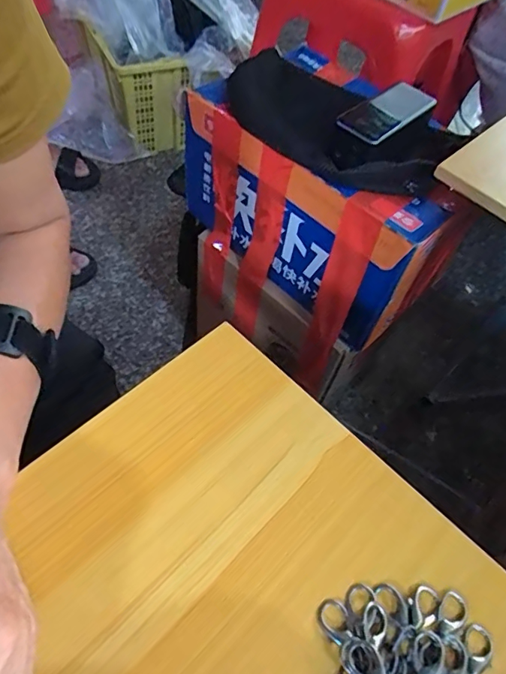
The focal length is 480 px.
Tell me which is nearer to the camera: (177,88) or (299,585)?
(299,585)

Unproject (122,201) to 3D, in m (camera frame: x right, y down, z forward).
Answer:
(-0.302, -0.314, 1.123)

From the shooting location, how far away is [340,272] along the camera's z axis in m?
0.56

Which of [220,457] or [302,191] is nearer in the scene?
[220,457]

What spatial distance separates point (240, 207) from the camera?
62.7 cm

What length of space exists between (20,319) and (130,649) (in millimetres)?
191

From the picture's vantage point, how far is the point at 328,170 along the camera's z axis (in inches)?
19.20

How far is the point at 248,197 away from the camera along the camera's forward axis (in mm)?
604

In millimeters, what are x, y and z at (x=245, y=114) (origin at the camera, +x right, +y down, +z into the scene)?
(-8, -248, 541)

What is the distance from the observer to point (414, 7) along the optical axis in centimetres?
75.8

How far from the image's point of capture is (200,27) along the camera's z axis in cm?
102.0

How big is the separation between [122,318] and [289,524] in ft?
2.48

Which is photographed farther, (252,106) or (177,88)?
(177,88)

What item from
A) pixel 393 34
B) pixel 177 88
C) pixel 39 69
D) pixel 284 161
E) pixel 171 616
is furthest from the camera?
pixel 177 88

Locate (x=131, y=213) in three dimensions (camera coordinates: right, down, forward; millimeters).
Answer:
(-276, -279, 1096)

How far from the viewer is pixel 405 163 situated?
50.3cm

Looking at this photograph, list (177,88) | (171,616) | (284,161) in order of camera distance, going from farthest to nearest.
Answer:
(177,88) → (284,161) → (171,616)

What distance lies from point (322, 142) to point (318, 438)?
1.145ft

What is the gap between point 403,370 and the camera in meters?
0.97

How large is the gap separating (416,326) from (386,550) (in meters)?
0.83

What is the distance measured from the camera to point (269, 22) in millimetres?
912

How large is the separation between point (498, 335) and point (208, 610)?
0.94m

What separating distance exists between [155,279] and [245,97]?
51.4cm
